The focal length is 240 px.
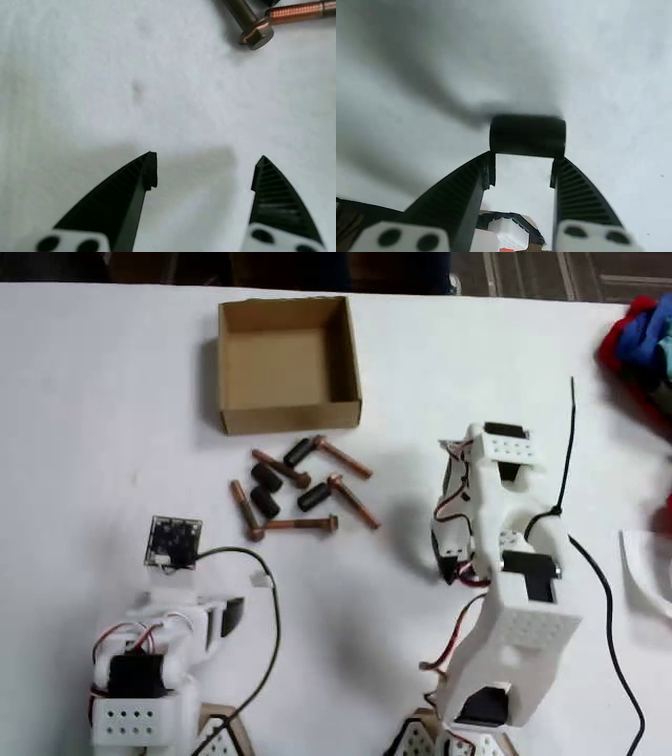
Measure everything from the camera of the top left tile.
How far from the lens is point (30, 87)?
6.41 inches

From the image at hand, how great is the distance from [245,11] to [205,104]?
62 millimetres

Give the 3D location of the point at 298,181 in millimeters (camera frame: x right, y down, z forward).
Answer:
(80, 34, 147)

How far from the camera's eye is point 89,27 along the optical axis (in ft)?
0.544

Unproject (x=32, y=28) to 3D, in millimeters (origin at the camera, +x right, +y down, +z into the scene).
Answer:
(-96, -68, 167)

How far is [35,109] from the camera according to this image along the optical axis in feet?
0.529

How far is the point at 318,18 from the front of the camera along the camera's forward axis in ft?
0.493

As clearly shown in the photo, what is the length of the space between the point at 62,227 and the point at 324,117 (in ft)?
0.510

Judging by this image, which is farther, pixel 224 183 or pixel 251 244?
pixel 224 183

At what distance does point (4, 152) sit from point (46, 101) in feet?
0.141

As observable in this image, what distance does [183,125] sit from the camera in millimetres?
156

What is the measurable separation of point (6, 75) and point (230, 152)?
159 millimetres

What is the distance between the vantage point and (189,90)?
0.519 feet

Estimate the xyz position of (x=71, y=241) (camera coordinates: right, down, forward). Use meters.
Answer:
(-0.029, 0.034, 0.070)

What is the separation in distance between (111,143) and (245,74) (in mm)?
99

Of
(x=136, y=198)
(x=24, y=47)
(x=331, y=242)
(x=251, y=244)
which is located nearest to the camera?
(x=251, y=244)

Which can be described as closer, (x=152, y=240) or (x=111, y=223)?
(x=111, y=223)

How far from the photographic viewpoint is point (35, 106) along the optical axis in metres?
0.161

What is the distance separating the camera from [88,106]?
0.160 meters

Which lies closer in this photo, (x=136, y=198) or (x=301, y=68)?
(x=136, y=198)

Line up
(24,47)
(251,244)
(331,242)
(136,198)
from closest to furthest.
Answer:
(251,244) < (136,198) < (331,242) < (24,47)

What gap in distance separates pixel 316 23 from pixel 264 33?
0.146 ft

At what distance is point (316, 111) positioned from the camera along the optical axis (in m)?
0.149
